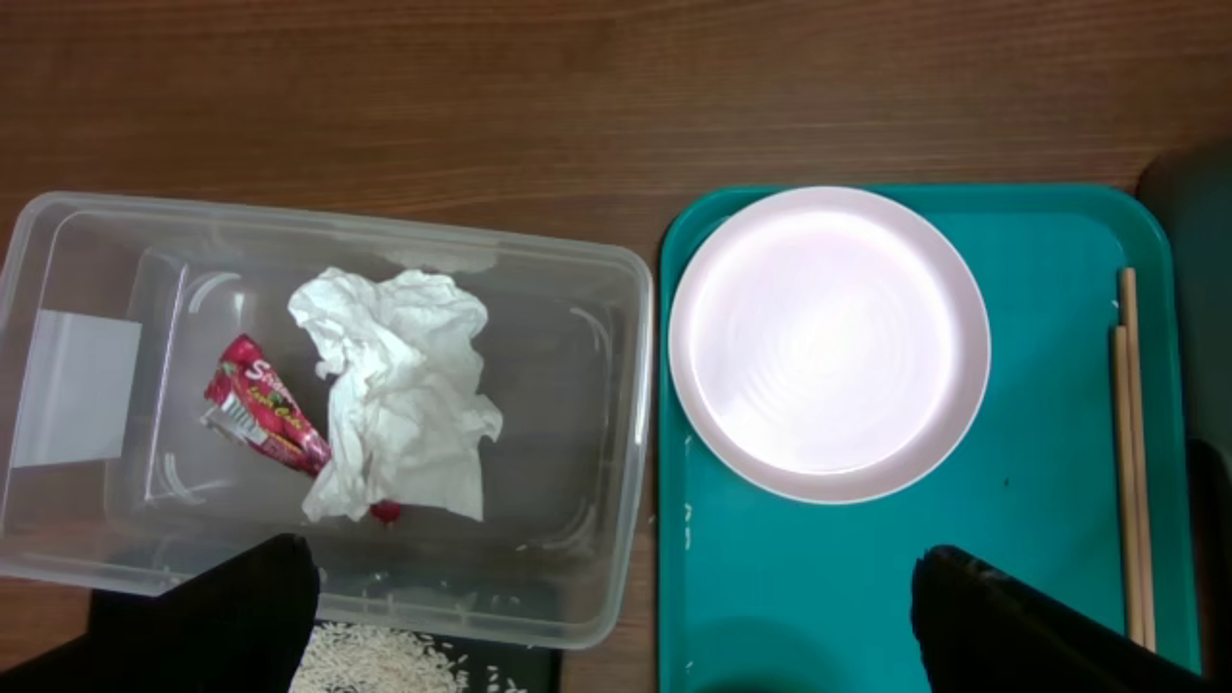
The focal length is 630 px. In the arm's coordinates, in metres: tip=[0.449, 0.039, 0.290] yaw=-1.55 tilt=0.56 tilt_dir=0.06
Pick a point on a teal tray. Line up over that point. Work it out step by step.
Teal tray: at (784, 586)
Spot straight below the gripper: (625, 464)
Offset right in the picture ≈ 0.094 m
Offset up in the picture ≈ -0.079 m
Picture right, in the arm's axes = (cos(yaw), sin(yaw)) = (cos(-1.55), sin(-1.55)) = (0.021, -1.000)
Picture up, in the arm's axes = (-sin(yaw), cos(yaw)) = (1.000, 0.021)
Move = offset right * picture right + offset up * picture up = 0.094 * (0.021, -1.000) + (-0.079) * (1.000, 0.021) = (-0.077, -0.096) m
Target = tip + move = (0.449, 0.039) + (-0.077, -0.096) = (0.372, -0.057) m
Length of the move = sqrt((-0.077)^2 + (-0.096)^2) = 0.123 m
Lined up to begin with (within 0.02 m)? 0.123 >= 0.02, so no
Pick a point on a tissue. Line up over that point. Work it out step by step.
Tissue: at (391, 328)
Spot straight below the gripper: (625, 464)
Offset right in the picture ≈ -0.132 m
Offset up in the picture ≈ 0.070 m
Picture right, in the arm's axes = (cos(yaw), sin(yaw)) = (cos(-1.55), sin(-1.55)) = (0.021, -1.000)
Picture up, in the arm's axes = (-sin(yaw), cos(yaw)) = (1.000, 0.021)
Move = offset right * picture right + offset up * picture up = -0.132 * (0.021, -1.000) + 0.070 * (1.000, 0.021) = (0.067, 0.133) m
Target = tip + move = (0.449, 0.039) + (0.067, 0.133) = (0.516, 0.172) m
Length of the move = sqrt(0.067^2 + 0.133^2) = 0.149 m
Lined up to begin with (within 0.02 m)? 0.149 >= 0.02, so no
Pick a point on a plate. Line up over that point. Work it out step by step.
Plate: at (832, 347)
Spot straight below the gripper: (625, 464)
Offset right in the picture ≈ 0.125 m
Offset up in the picture ≈ 0.064 m
Picture right, in the arm's axes = (cos(yaw), sin(yaw)) = (cos(-1.55), sin(-1.55)) = (0.021, -1.000)
Picture up, in the arm's axes = (-sin(yaw), cos(yaw)) = (1.000, 0.021)
Move = offset right * picture right + offset up * picture up = 0.125 * (0.021, -1.000) + 0.064 * (1.000, 0.021) = (0.067, -0.124) m
Target = tip + move = (0.449, 0.039) + (0.067, -0.124) = (0.516, -0.085) m
Length of the move = sqrt(0.067^2 + (-0.124)^2) = 0.141 m
Lined up to begin with (within 0.02 m)? 0.141 >= 0.02, so no
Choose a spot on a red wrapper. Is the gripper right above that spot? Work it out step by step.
Red wrapper: at (255, 414)
Spot straight below the gripper: (625, 464)
Offset right in the picture ≈ -0.211 m
Offset up in the picture ≈ 0.020 m
Picture right, in the arm's axes = (cos(yaw), sin(yaw)) = (cos(-1.55), sin(-1.55)) = (0.021, -1.000)
Picture up, in the arm's axes = (-sin(yaw), cos(yaw)) = (1.000, 0.021)
Move = offset right * picture right + offset up * picture up = -0.211 * (0.021, -1.000) + 0.020 * (1.000, 0.021) = (0.016, 0.211) m
Target = tip + move = (0.449, 0.039) + (0.016, 0.211) = (0.465, 0.250) m
Length of the move = sqrt(0.016^2 + 0.211^2) = 0.212 m
Lined up (within 0.02 m)? 0.212 >= 0.02, so no
